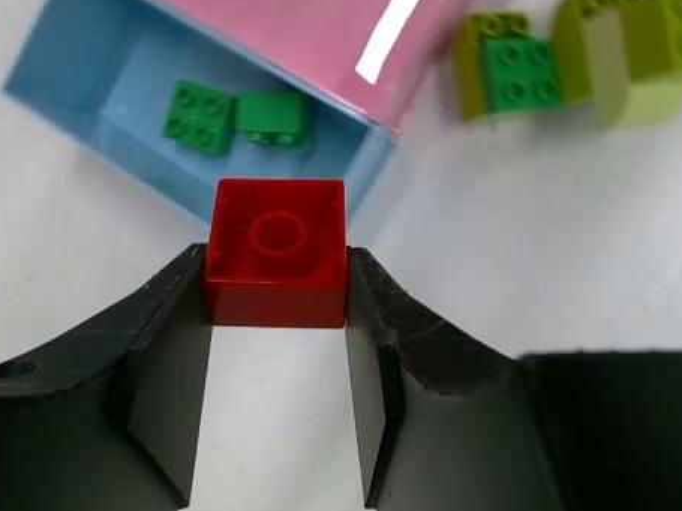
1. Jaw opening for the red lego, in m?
0.031 m
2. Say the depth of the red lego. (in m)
0.132 m
